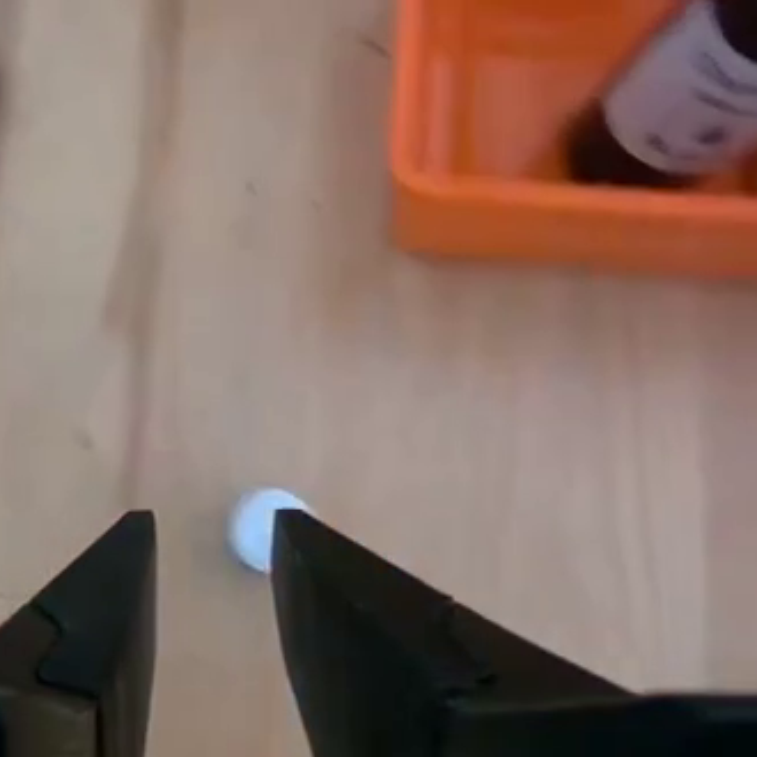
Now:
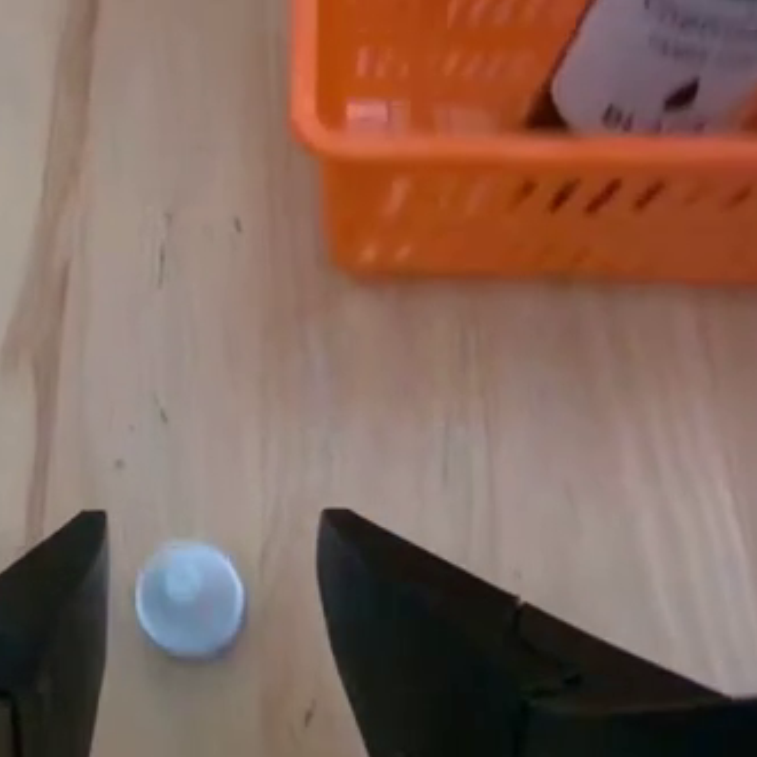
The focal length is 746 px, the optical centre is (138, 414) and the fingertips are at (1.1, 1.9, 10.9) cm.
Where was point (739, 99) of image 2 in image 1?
[748, 149]
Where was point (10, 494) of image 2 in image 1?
[114, 432]
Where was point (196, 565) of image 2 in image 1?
[266, 495]
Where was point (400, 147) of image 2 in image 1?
[465, 191]
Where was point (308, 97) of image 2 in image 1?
[400, 141]
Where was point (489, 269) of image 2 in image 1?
[526, 258]
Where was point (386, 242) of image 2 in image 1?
[443, 240]
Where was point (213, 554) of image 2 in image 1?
[279, 486]
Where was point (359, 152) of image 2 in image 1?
[432, 191]
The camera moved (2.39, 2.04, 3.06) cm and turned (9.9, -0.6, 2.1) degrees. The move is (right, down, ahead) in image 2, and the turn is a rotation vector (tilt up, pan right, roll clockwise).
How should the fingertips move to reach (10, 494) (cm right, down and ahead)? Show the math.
Match in image 1: (114, 432)
Lens distortion: small
Corrected for the turn = (114, 432) rotated by (-9.9, 0.6, -2.1) degrees = (125, 564)
Disparity in x = 125 - 10 = 115 px
Pixels from centre = 125 - 138 = -13 px
Depth = (focal length × move right - pixels from centre × move ahead) / disparity = (746 × 2.39 - (-13) × 3.06) / 115 = (1782.94 - (-39.78)) / 115 = 1822.72 / 115 = 15.8 cm
Right of the camera = (x - centre x) × depth / focal length = (10 - 138) × 15.8 / 746 = -2.7 cm
Down from the camera = (y - centre y) × depth / focal length = (494 - 414) × 15.8 / 746 = 1.7 cm
From the fingertips = (right, down, depth) - fingertips = (-2.7, 1.7, 15.8) - (1.1, 1.9, 10.9) = (-3.8, -0.2, 4.9) cm
Between the fingers? no
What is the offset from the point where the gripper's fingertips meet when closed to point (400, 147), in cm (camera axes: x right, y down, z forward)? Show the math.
Match in image 1: (465, 191)
Lens distortion: small
Corrected for the turn = (465, 191) rotated by (-9.9, 0.6, -2.1) degrees = (456, 314)
Disparity in y = 314 - 147 = 167 px
Pixels from centre = 314 - 414 = -100 px
Depth = (focal length × move down - pixels from centre × move ahead) / disparity = (746 × 2.04 - (-100) × 3.06) / 167 = (1521.84 - (-306)) / 167 = 1827.84 / 167 = 10.9 cm
Right of the camera = (x - centre x) × depth / focal length = (400 - 138) × 10.9 / 746 = 3.8 cm
Down from the camera = (y - centre y) × depth / focal length = (147 - 414) × 10.9 / 746 = -3.9 cm
From the fingertips = (right, down, depth) - fingertips = (3.8, -3.9, 10.9) - (1.1, 1.9, 10.9) = (2.7, -5.8, 0.0) cm
Between the fingers? no
